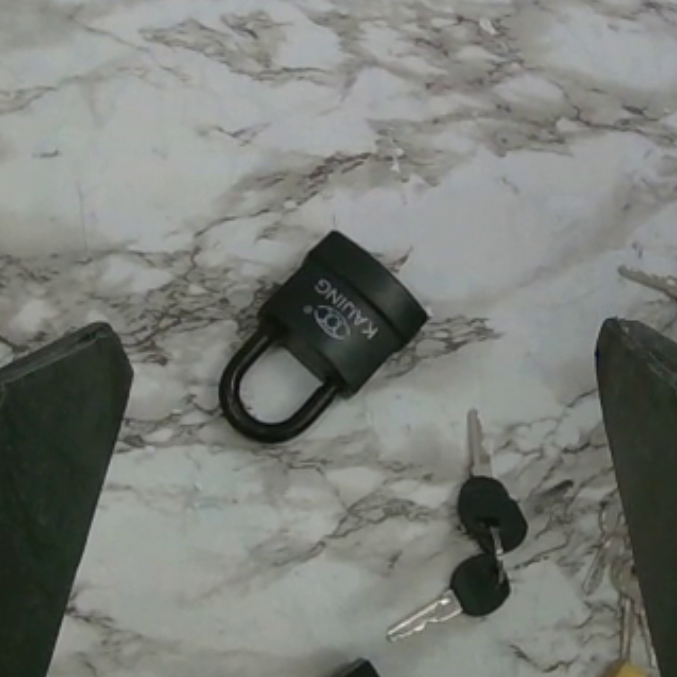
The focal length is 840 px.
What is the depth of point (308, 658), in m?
0.30
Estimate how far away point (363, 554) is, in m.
0.33
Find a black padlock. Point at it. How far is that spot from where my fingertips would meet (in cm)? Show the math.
Where the fingertips would meet: at (359, 339), depth ~ 14.9 cm
Black padlock: at (342, 315), depth ~ 33.9 cm
Ahead = object depth - fingertip depth = 33.9 - 14.9 = 19.0 cm
Right of the fingertips ~ -1.6 cm
Down from the fingertips ~ 1.4 cm
Total distance = sqrt(ahead**2 + right**2 + down**2) = sqrt(19.0**2 + (-1.6)**2 + 1.4**2) = 19.1 cm
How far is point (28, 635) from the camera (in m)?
0.11
